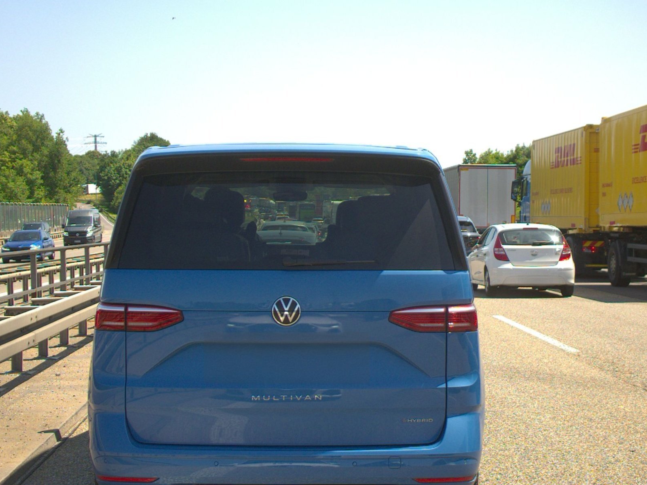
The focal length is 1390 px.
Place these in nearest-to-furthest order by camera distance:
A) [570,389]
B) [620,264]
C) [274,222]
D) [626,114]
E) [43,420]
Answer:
[274,222] < [43,420] < [570,389] < [626,114] < [620,264]

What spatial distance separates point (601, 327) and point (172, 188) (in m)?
14.2

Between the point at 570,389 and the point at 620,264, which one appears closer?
the point at 570,389

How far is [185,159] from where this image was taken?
607 cm

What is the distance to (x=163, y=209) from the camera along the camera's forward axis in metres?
6.30

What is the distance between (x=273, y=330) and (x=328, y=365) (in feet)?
1.04

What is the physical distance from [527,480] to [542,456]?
85 centimetres

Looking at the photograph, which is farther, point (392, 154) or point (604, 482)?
point (604, 482)

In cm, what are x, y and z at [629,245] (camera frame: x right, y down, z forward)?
(713, 7, 3236)

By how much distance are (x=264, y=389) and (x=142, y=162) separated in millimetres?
1131

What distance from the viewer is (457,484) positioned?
6133mm

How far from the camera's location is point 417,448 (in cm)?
616

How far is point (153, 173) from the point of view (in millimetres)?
6153

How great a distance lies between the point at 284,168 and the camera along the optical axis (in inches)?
244

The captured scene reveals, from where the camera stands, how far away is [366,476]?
6.08 m

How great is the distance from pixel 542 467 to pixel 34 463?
3083 millimetres

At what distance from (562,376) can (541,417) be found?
276 centimetres

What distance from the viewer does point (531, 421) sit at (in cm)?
1048

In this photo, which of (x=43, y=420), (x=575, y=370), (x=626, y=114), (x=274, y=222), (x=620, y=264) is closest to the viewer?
(x=274, y=222)

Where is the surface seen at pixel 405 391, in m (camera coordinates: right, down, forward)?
(0.36, 0.66, 6.16)

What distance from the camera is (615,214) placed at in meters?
33.4

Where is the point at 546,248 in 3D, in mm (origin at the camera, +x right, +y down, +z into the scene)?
(4407, 112, 27351)

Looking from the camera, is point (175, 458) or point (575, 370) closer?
point (175, 458)
